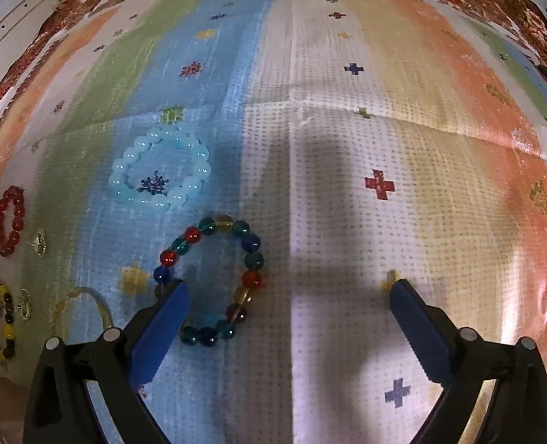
[request] Which is closer: the striped cloth @ <373, 114>, point <393, 219>? Return JSON.
[reply] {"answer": "point <393, 219>"}
[request] farther from camera: point <436, 206> or point <311, 350>? Return JSON.
[reply] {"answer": "point <436, 206>"}
[request] What's the front-to-back distance from point <364, 362> to point <215, 83>, relative to the camera, in mm? Return JSON.
[reply] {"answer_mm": 73}
[request] Which is nearer to us in this shot, point <124, 210> or point <204, 45>? Return JSON.
[reply] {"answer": "point <124, 210>"}
[request] How far from point <436, 206> is the striped cloth @ <373, 114>, in mm? Return JSON.
[reply] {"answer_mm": 79}
[request] Any idea how far point <215, 83> is from point <393, 219>, in mm? Return JSON.
[reply] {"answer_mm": 164}
